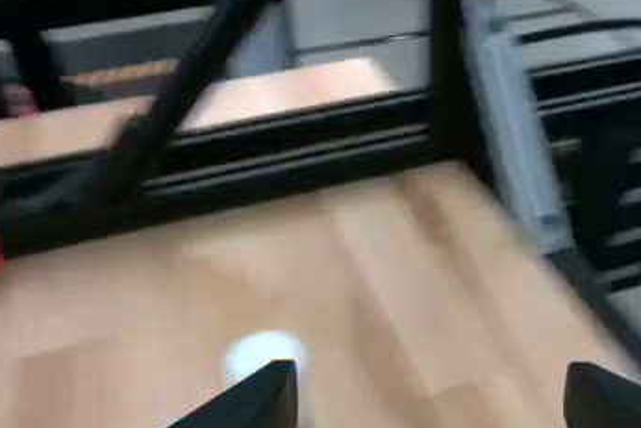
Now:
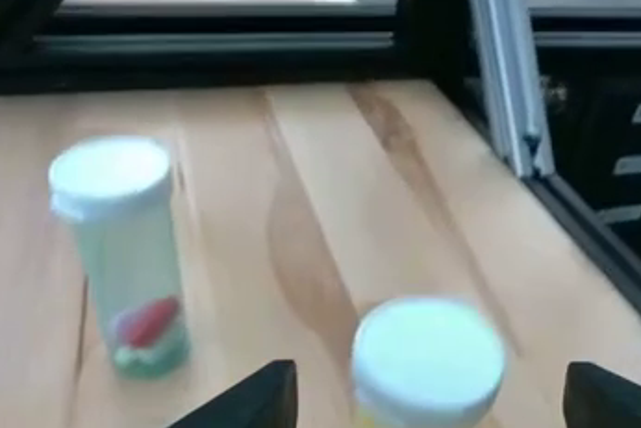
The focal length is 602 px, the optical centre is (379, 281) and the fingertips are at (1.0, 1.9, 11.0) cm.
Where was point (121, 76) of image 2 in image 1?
[210, 201]
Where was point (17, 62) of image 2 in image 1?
[137, 206]
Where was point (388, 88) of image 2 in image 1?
[424, 176]
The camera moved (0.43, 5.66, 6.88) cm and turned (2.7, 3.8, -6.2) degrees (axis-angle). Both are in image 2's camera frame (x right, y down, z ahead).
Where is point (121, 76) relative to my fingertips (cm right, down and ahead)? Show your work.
Match in image 1: (210, 201)
Lens distortion: small
Without the rotation = (210, 201) rotated by (-2.7, -3.8, 6.2) degrees = (176, 208)
Shift in y = 208 - 76 = 132 px
Pixels from centre = 208 - 281 = -73 px
Depth = (focal length * move down - pixels from centre * move ahead) / shift = (602 * 5.66 - (-73) * 6.88) / 132 = (3407.32 - (-502.24)) / 132 = 3909.56 / 132 = 29.6 cm
Right of the camera ~ -12.8 cm
Down from the camera ~ -10.2 cm
From the fingertips = (right, down, depth) - fingertips = (-12.8, -10.2, 29.6) - (1.0, 1.9, 11.0) = (-13.8, -12.1, 18.6) cm
Would closing now pinch that exact spot? no
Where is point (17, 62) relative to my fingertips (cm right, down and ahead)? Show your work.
Match in image 1: (137, 206)
Lens distortion: small
Without the rotation = (137, 206) rotated by (-2.7, -3.8, 6.2) degrees = (99, 204)
Shift in y = 204 - 62 = 142 px
Pixels from centre = 204 - 281 = -77 px
Depth = (focal length * move down - pixels from centre * move ahead) / shift = (602 * 5.66 - (-77) * 6.88) / 142 = (3407.32 - (-529.76)) / 142 = 3937.08 / 142 = 27.7 cm
Right of the camera ~ -16.9 cm
Down from the camera ~ -10.2 cm
From the fingertips = (right, down, depth) - fingertips = (-16.9, -10.2, 27.7) - (1.0, 1.9, 11.0) = (-17.9, -12.1, 16.7) cm
Would closing now pinch that exact spot? no
